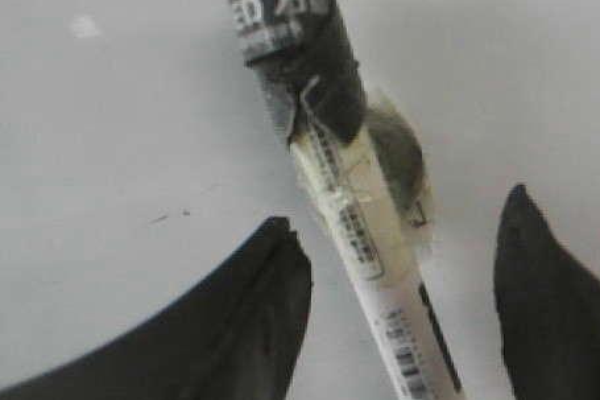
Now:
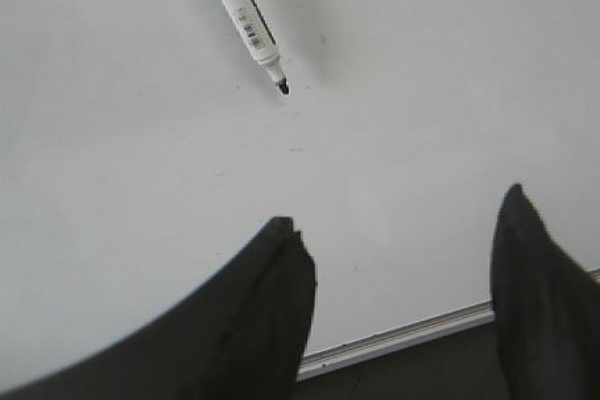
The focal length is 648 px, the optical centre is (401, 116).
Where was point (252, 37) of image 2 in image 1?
[411, 378]
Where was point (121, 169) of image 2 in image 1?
out of view
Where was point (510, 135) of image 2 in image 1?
out of view
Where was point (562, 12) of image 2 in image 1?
out of view
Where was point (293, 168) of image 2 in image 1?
out of view
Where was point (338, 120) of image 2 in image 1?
out of view
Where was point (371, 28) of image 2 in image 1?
out of view
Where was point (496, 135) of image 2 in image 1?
out of view
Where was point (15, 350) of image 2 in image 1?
out of view
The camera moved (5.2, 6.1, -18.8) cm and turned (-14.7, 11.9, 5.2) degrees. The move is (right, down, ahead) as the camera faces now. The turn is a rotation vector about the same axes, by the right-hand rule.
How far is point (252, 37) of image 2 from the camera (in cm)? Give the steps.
In image 1: (411, 378)
Lens distortion: small
With the camera's turn undone = (411, 378) rotated by (14.7, -11.9, -5.2) degrees = (294, 205)
Disparity in y = 205 − 37 = 168 px
Pixels from centre = 205 − 116 = 89 px
Depth = (focal length × move down − pixels from centre × move ahead) ÷ disparity = (648 × 6.1 − 89 × (-18.8)) ÷ 168 = (3952.8 − (-1673.2)) ÷ 168 = 5626 ÷ 168 = 33.5 cm
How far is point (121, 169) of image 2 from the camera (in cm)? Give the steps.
In image 1: out of view, so can't triangulate
Estimated depth ≈ 36.9 cm
